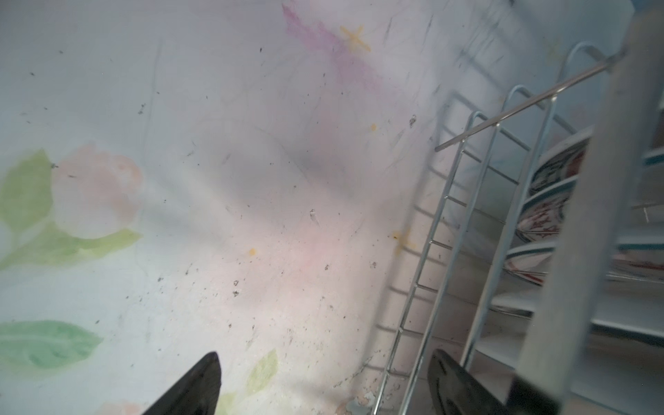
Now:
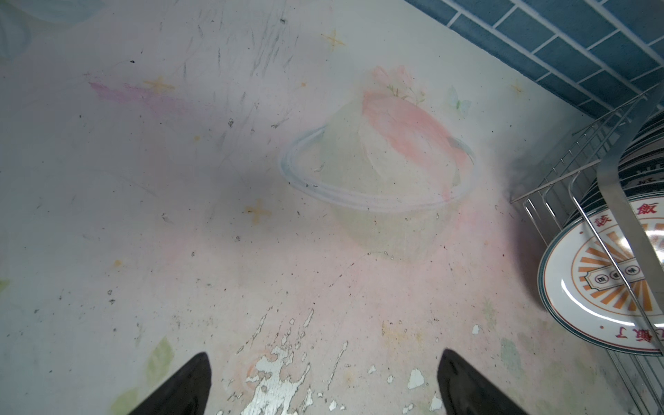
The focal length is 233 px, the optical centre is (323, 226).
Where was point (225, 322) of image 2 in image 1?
[334, 352]
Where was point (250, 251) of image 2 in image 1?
[381, 283]
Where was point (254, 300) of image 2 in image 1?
[367, 338]
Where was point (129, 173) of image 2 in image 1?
[293, 145]
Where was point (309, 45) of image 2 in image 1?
[526, 46]
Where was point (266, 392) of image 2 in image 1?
out of view
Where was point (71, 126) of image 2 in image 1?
[248, 59]
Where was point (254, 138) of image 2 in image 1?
[428, 151]
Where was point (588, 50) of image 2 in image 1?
out of view
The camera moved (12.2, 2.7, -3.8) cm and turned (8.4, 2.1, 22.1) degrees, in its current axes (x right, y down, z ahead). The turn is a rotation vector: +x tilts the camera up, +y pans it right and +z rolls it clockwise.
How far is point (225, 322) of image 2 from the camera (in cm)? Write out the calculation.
Same point in image 1: (334, 352)
Lens distortion: small, but non-square pixels can throw off triangulation
Depth by eye ≈ 19.8 cm
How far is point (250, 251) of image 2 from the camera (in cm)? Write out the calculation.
Same point in image 1: (381, 283)
Lens distortion: small
Corrected for the turn = (381, 283) rotated by (-8.4, -2.1, -22.1) degrees = (399, 293)
Shift in x = 399 - 250 = 149 px
Pixels from centre = 399 - 323 = 76 px
Depth = (focal length · move right - pixels from centre · move ahead) / shift = (233 · 12.2 - 76 · (-3.8)) / 149 = (2842.6 - (-288.8)) / 149 = 3131.4 / 149 = 21.0 cm
